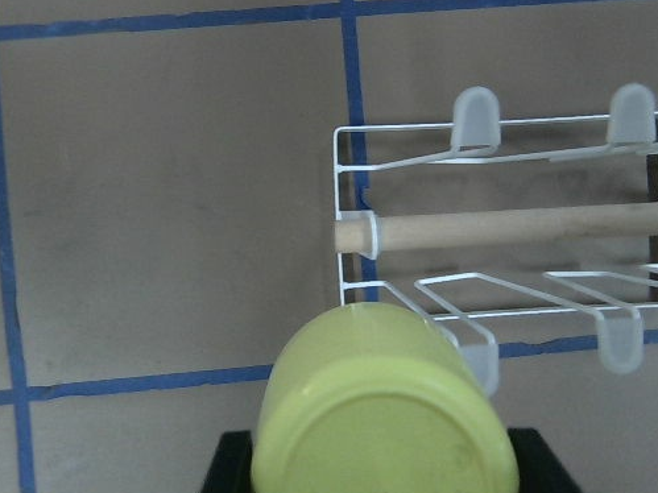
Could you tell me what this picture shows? A rounded yellow-green object is held close to the camera above a grey-brown surface marked with blue lines, next to a white wire rack with a wooden rod through it.
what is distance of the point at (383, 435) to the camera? The camera is 0.131 m from the point at (383, 435).
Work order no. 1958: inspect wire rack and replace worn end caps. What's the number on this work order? The work order number is 1958.
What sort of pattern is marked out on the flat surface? Blue lines cross each other to form a grid of large boxes.
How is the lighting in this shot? The lighting is rather dim and muted, though things are still easy to make out.
